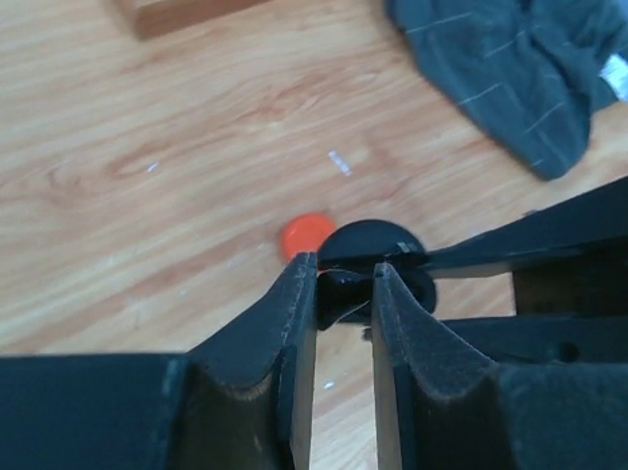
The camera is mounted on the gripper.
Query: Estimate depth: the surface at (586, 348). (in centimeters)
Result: 17.8 cm.
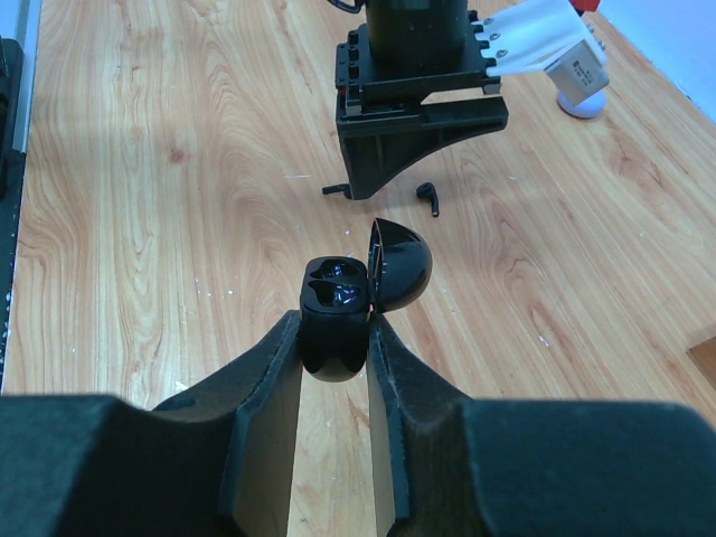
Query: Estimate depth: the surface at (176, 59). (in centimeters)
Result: 44.1 cm.
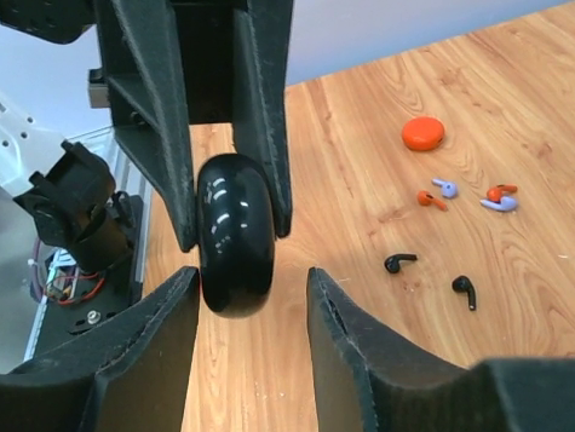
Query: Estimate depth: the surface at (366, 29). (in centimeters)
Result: 72.0 cm.
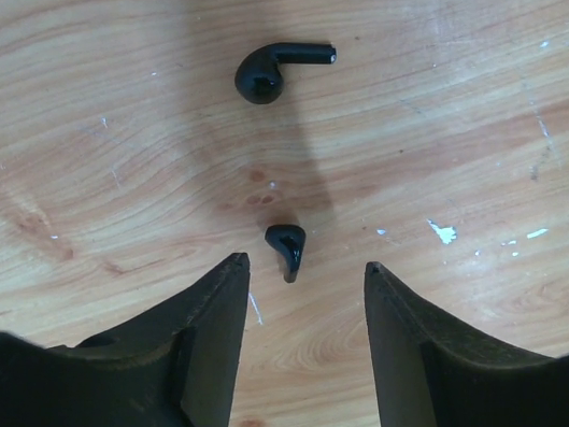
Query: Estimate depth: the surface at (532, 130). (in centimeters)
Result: 15.1 cm.
